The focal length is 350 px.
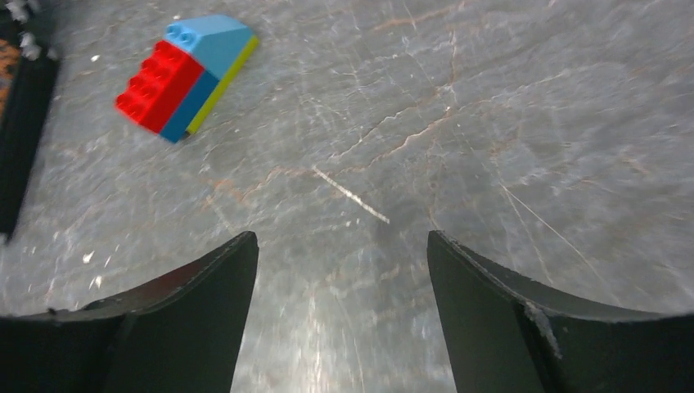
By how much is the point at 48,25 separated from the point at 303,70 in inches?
12.51

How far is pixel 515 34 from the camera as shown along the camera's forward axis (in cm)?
24.0

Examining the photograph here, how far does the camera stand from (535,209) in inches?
8.29

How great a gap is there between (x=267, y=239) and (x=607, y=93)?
24.0 centimetres

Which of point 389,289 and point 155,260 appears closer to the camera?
point 389,289

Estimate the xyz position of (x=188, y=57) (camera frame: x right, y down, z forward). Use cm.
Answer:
(-11.3, -10.1, 25.4)

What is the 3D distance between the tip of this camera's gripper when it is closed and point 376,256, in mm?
85

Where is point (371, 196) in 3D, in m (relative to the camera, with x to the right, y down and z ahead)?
(0.018, -0.001, 0.240)

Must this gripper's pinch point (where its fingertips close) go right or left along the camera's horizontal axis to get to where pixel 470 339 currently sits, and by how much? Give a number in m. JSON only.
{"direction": "right", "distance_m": 0.037}

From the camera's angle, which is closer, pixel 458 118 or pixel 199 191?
pixel 458 118

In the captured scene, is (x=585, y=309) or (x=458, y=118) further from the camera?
(x=458, y=118)

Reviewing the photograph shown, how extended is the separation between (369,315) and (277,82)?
0.192 metres

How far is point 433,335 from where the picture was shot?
20.9 centimetres

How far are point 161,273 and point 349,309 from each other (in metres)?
0.151

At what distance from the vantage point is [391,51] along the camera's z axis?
0.862 ft

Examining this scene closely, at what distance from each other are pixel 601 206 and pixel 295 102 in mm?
215

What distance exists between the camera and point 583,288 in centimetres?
19.4

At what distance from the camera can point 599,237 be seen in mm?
198

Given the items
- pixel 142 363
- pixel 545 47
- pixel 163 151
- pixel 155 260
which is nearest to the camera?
pixel 142 363

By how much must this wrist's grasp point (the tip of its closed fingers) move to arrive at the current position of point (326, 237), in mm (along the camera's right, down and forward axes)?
(-12, 10, 92)

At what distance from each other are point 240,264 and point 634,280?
8.07 inches

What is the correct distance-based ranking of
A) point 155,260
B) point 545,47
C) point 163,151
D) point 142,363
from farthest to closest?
point 163,151, point 155,260, point 545,47, point 142,363

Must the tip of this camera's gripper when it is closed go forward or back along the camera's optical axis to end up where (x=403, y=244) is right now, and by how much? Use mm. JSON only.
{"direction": "forward", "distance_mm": 77}

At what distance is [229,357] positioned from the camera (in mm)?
113

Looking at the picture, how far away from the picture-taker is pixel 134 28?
13.70 inches

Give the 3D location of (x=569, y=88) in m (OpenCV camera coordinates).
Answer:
(0.142, -0.070, 0.222)

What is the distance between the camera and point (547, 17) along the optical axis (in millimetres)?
237
